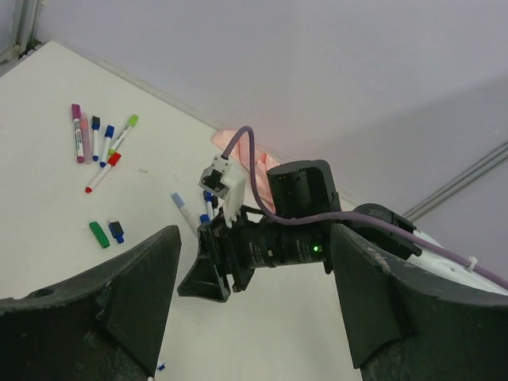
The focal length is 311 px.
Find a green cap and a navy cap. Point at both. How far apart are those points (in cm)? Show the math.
Green cap: at (98, 234), depth ≈ 43.7 cm
Navy cap: at (116, 231), depth ≈ 45.6 cm
Difference across the image ≈ 1.8 cm
Depth difference = 45.6 - 43.7 = 1.9 cm
Total distance = √(difference across the image² + depth difference²) = √(1.8² + 1.9²) = 2.6 cm
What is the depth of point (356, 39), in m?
0.695
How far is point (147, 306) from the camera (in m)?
0.103
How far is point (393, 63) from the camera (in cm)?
73.6
